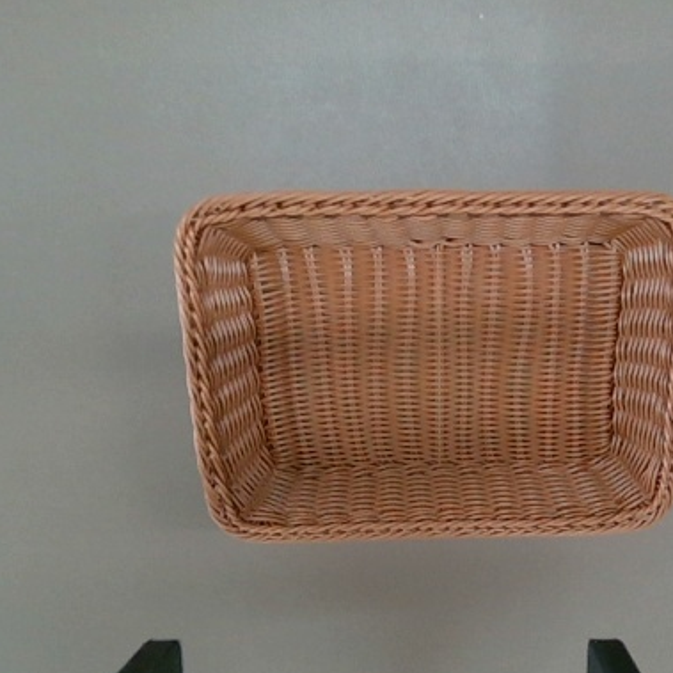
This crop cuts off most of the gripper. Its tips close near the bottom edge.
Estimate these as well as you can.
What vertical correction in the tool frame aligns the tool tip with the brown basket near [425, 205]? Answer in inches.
6.2 up
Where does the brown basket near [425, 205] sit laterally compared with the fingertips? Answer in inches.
0.3 to the right
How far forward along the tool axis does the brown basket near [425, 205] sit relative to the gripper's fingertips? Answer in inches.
11.4
